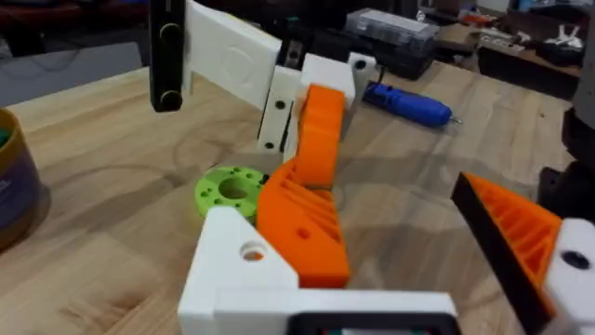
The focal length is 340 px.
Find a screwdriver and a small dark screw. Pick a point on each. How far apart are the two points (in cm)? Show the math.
Screwdriver: pixel (403, 103), depth ≈ 60.8 cm
Small dark screw: pixel (573, 257), depth ≈ 11.0 cm
Gap across the image ≈ 18.2 cm
Depth gap = 60.8 − 11.0 = 49.8 cm
Straight-line distance = √(gap across the image² + depth gap²) = √(18.2² + 49.8²) = 53.0 cm
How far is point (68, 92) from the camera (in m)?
0.556
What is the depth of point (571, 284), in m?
0.102
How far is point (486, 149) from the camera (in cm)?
57.6
